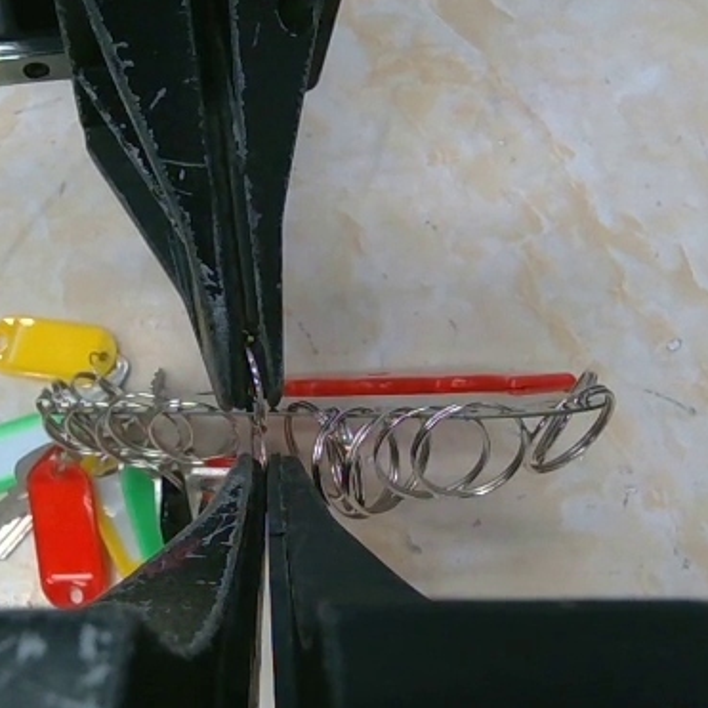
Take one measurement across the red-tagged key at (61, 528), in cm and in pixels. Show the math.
Actual size: about 1.9 cm
Edges: (35, 534), (95, 522)
Size in the image = sqrt((95 - 35)^2 + (534 - 522)^2) = 61 px
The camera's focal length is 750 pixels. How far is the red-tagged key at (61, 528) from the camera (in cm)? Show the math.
Depth = focal length * actual size / size in the image = 750 * 1.9 / 61 = 23.4 cm
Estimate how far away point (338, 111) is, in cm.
30.0
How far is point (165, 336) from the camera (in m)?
0.266
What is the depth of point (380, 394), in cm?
25.8
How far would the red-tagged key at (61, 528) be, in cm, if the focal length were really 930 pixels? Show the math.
Depth = focal length * actual size / size in the image = 930 * 1.9 / 61 = 29.0 cm
